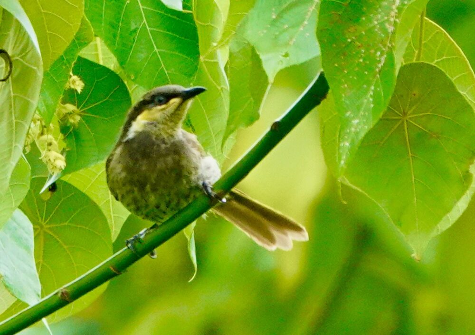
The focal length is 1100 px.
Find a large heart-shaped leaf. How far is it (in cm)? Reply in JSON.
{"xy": [94, 115], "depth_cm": 60.4}
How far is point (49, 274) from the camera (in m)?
0.66
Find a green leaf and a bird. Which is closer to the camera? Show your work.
Green leaf: pixel (66, 238), depth ≈ 64.5 cm
Bird: pixel (183, 172), depth ≈ 75.0 cm
Comparison: 64.5 < 75.0
Closer: green leaf
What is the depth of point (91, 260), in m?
0.65
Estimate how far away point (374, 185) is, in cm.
52.0
